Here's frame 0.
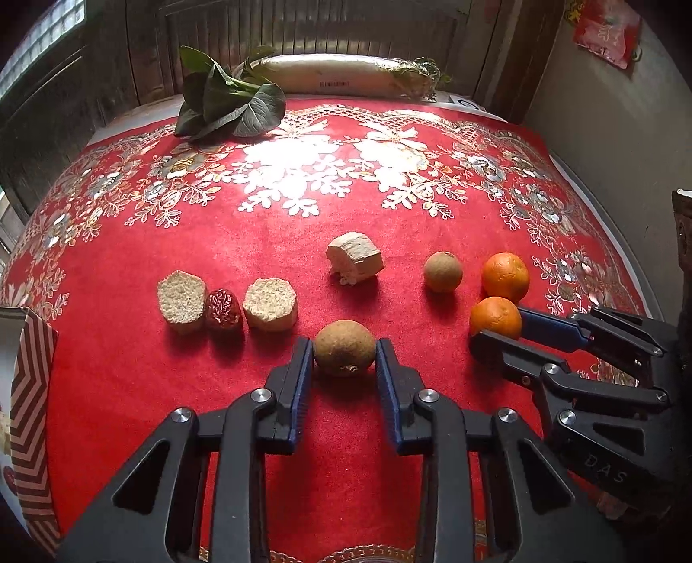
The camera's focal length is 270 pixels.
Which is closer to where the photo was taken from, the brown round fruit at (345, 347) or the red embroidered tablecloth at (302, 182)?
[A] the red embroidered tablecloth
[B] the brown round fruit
[B] the brown round fruit
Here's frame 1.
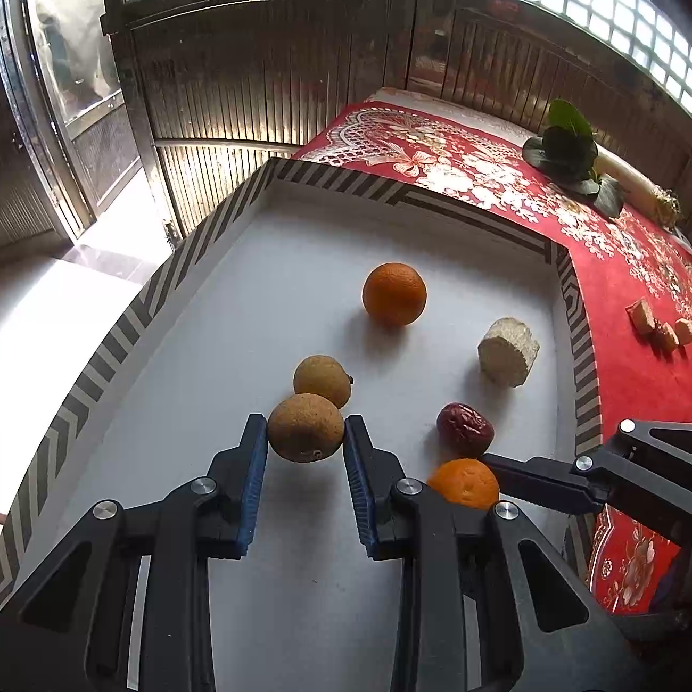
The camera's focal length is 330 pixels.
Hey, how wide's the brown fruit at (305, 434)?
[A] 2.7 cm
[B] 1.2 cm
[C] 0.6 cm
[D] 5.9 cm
[A] 2.7 cm
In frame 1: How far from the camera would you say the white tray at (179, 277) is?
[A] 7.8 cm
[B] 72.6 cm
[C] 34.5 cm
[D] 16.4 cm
[D] 16.4 cm
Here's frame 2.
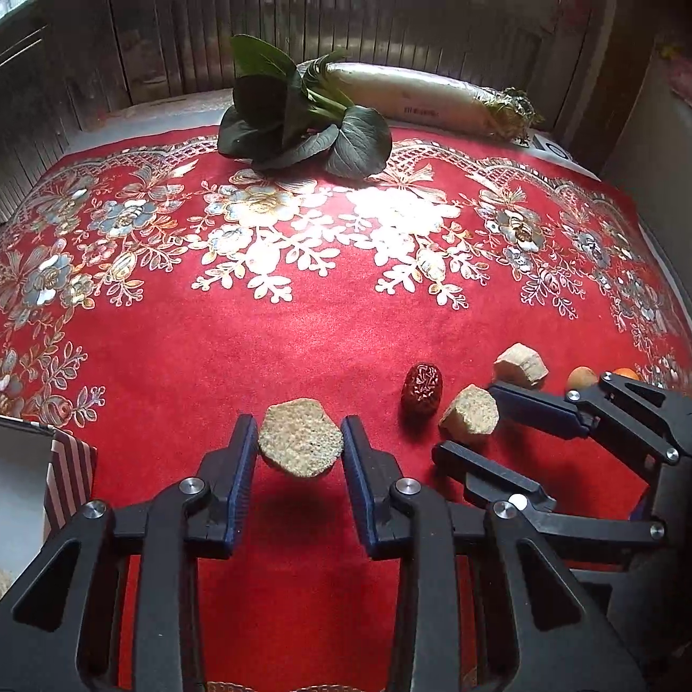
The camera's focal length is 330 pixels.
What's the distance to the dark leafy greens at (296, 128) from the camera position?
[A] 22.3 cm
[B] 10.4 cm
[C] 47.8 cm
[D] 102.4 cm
[A] 22.3 cm
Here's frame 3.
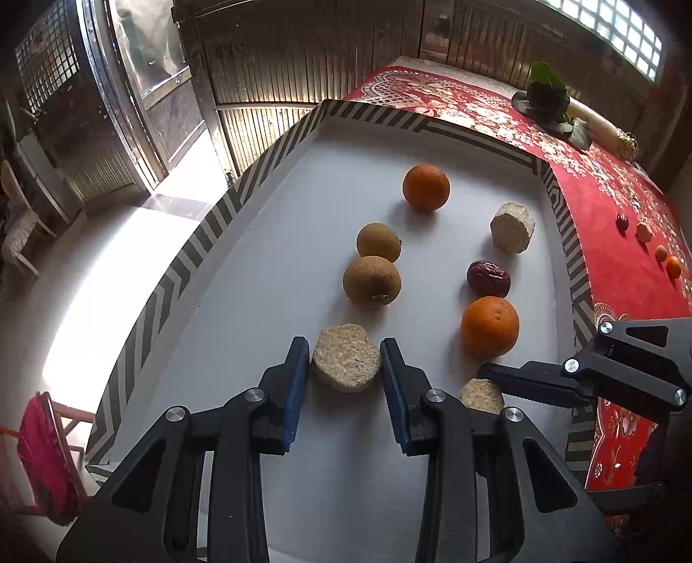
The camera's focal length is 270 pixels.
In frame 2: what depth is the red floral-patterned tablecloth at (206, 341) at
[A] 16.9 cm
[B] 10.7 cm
[A] 16.9 cm
